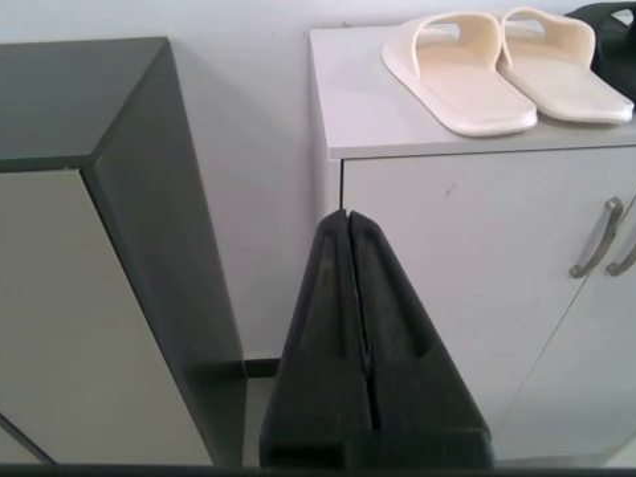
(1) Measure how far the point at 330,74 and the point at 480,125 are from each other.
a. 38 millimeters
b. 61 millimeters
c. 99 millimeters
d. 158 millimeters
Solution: d.
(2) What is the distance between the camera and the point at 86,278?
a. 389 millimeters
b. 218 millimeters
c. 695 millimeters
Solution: a.
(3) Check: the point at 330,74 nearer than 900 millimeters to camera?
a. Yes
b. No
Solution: a.
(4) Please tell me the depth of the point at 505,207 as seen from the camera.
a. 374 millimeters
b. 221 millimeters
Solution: a.
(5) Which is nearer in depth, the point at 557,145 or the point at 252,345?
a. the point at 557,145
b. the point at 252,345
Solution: a.
